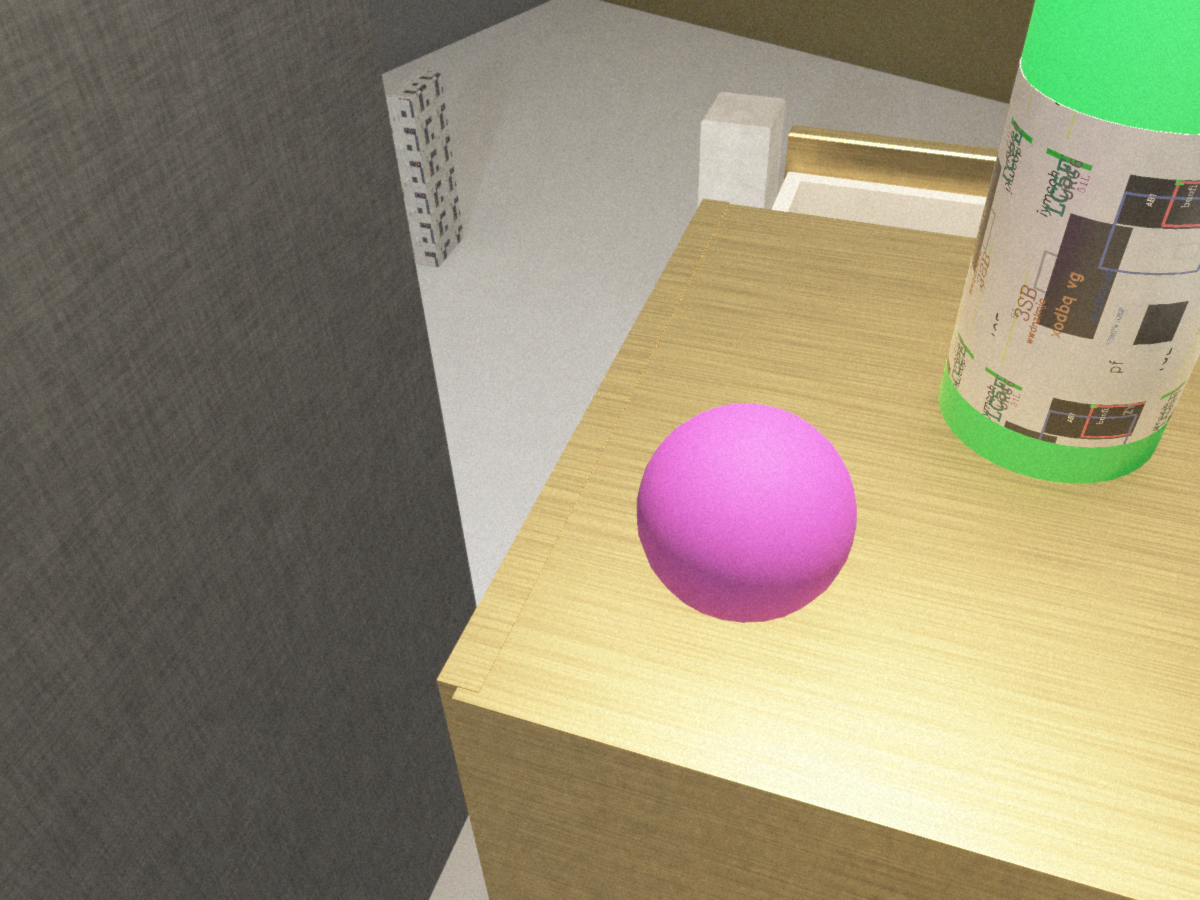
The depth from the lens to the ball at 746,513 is 23.7 centimetres.
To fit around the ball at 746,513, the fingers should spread 5.4 centimetres.
